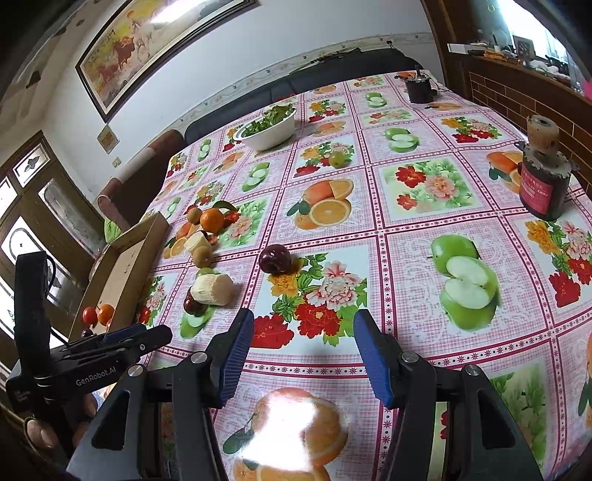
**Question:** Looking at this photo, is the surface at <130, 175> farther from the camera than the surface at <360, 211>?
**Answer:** Yes

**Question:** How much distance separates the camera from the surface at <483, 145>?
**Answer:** It's about 21cm away.

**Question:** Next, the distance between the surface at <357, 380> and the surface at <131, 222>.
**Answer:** Somewhere around 164cm.

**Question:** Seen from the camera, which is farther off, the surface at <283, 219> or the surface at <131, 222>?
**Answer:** Looks like the surface at <131, 222>.

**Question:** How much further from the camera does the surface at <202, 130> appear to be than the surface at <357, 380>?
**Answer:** 134cm behind.

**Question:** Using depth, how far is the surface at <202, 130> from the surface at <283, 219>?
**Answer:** ~168cm

